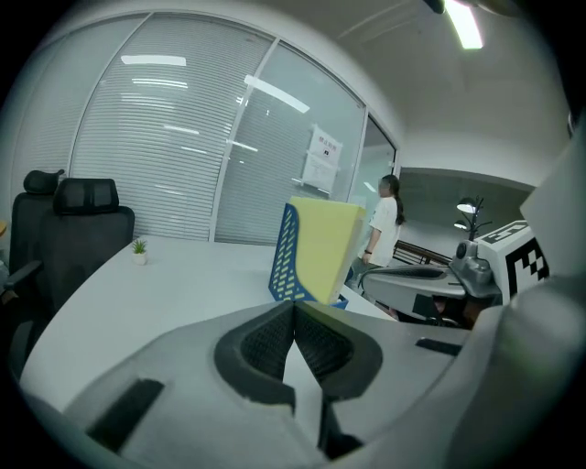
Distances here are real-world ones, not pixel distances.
<question>How much is the distance from the spot at pixel (x=322, y=262) to the spot at pixel (x=379, y=127)? Tell me briefly.</question>
<answer>The distance is about 6.8 ft.</answer>
<question>How far is the spot at pixel (x=379, y=127) from me, looking through this camera? Tell me briefly.</question>
<answer>Maybe 4.4 ft.</answer>
<question>Out of the spot at pixel (x=322, y=262) and the spot at pixel (x=276, y=190), which one is the farther away? Tell me briefly.</question>
<answer>The spot at pixel (x=276, y=190) is the more distant one.</answer>
